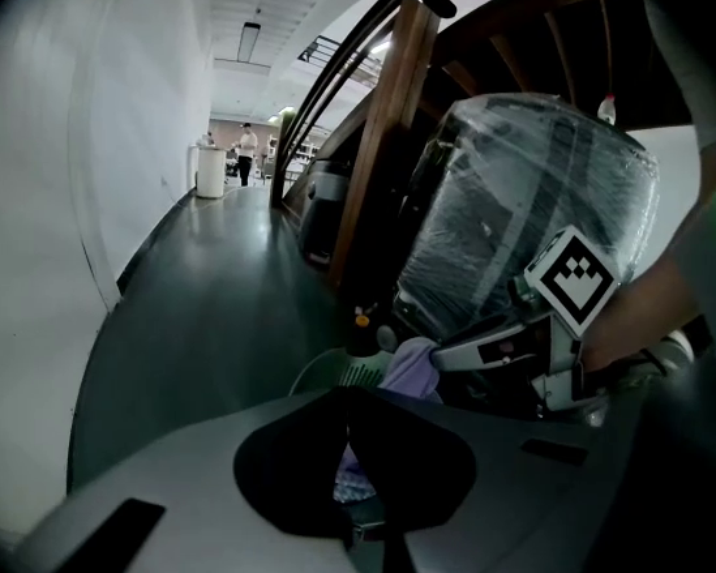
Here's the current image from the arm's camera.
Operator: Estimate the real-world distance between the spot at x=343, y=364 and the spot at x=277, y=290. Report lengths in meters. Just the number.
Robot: 0.703
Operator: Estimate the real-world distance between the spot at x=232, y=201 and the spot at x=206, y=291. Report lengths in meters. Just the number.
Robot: 2.161
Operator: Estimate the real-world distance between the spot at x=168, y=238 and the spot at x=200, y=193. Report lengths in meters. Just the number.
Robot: 1.639
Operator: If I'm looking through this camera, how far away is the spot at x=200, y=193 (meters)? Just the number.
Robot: 2.202
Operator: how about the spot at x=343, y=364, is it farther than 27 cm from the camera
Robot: Yes.
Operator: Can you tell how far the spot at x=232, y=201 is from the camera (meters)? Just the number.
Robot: 2.331
